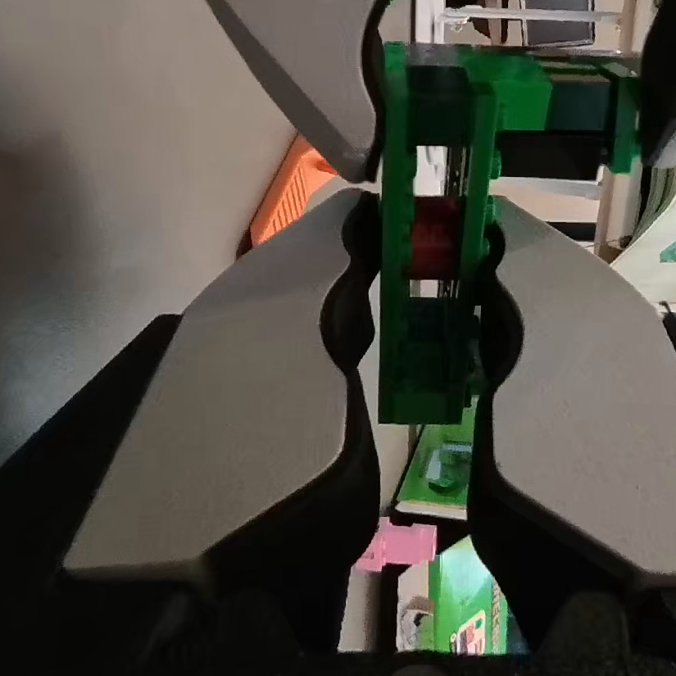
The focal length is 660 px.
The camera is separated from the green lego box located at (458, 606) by 40 cm.
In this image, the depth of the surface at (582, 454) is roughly 7 cm.
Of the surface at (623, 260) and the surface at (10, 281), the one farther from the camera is the surface at (623, 260).
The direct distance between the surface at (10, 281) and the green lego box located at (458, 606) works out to 36 cm.
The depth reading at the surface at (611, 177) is 48 cm.
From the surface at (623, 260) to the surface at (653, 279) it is 6 cm.
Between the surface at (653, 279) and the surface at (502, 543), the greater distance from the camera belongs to the surface at (653, 279).
